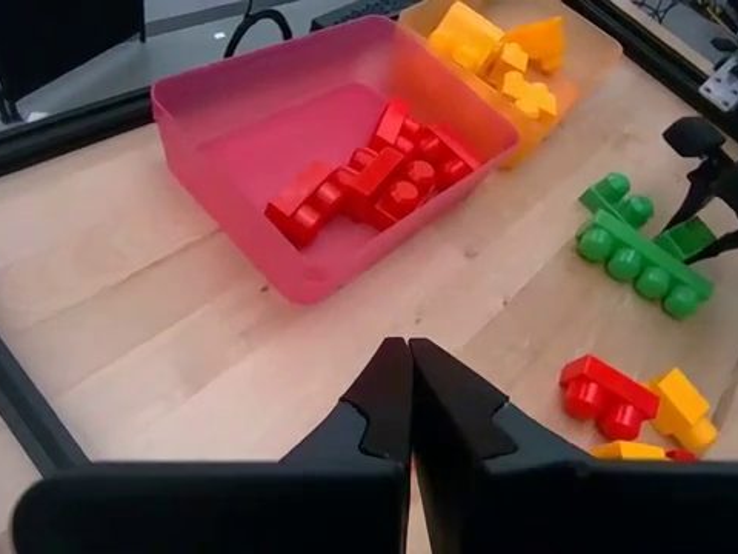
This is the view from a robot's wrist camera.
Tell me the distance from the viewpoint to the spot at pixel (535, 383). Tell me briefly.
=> Depth: 39.3 centimetres.
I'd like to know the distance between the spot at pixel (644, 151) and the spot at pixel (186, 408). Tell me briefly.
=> Around 60.8 centimetres.
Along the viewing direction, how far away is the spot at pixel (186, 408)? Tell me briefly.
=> Close to 30.4 centimetres.
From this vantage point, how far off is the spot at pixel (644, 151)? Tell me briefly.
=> 62.7 centimetres from the camera.
